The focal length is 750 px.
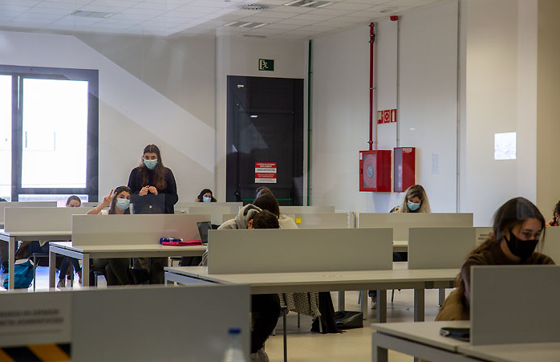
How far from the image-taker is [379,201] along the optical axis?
1014 cm

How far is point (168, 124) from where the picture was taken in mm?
8480

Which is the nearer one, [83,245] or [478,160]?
[83,245]

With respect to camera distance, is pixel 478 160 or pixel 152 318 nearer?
pixel 152 318

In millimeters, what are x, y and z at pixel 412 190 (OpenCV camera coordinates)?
(1279, 93, 7195)

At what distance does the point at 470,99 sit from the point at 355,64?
8.63 ft

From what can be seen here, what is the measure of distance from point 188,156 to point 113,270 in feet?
9.17

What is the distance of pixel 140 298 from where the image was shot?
65.9 inches

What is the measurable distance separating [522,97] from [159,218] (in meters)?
3.98

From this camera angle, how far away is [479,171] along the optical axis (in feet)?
26.8

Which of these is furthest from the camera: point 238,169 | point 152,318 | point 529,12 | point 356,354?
point 238,169

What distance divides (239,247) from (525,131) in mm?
4382

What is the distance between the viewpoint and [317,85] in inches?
410

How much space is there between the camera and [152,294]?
1.68 meters

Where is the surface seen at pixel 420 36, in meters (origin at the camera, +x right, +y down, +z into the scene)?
(1.79, -1.83, 9.47)

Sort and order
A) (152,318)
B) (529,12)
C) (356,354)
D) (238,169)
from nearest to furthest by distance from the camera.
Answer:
1. (152,318)
2. (356,354)
3. (529,12)
4. (238,169)

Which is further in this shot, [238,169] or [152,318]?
[238,169]

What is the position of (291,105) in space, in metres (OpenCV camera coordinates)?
(0.16, -1.03, 10.17)

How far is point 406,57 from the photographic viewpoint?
972 centimetres

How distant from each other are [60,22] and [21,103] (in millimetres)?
1135

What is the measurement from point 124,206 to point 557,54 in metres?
4.57

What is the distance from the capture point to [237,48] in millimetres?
9429

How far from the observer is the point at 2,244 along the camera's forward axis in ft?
26.0
